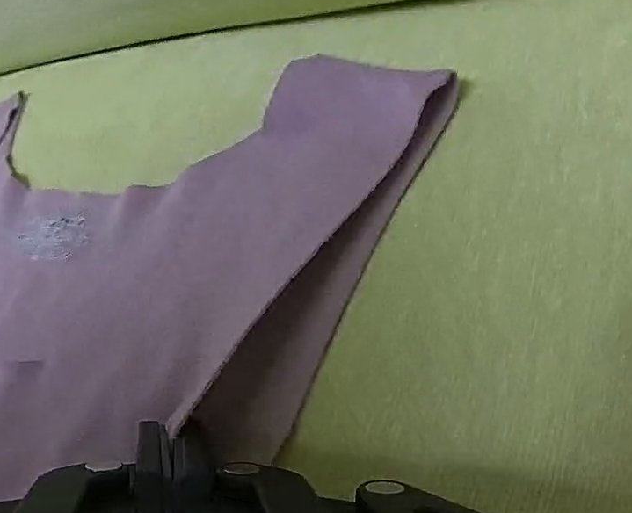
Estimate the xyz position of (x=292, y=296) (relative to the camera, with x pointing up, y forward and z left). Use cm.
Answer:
(-1.1, 18.2, 0.7)

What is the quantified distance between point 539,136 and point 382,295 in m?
0.068

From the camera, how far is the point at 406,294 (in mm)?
178

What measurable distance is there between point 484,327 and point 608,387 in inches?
1.45

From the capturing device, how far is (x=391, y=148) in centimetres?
19.8

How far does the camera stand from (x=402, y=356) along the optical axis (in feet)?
0.557

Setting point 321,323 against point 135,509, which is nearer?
point 135,509

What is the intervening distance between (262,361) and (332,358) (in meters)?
0.019

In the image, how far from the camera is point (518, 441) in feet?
0.480

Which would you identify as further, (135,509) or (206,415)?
(206,415)

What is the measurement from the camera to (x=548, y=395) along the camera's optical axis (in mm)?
149

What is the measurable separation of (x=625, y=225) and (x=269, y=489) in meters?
0.120

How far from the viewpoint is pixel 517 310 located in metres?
0.163

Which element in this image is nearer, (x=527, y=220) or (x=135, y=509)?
(x=135, y=509)

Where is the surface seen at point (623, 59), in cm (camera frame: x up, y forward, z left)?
(6.2, 18.6, -10.0)

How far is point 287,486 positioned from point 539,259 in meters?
0.102

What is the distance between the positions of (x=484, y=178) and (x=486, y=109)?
0.088ft

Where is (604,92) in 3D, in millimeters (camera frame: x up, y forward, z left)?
(50, 183, -90)

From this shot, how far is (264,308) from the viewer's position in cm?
17.6

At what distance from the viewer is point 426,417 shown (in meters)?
0.158

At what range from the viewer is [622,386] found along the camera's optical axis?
14.2cm
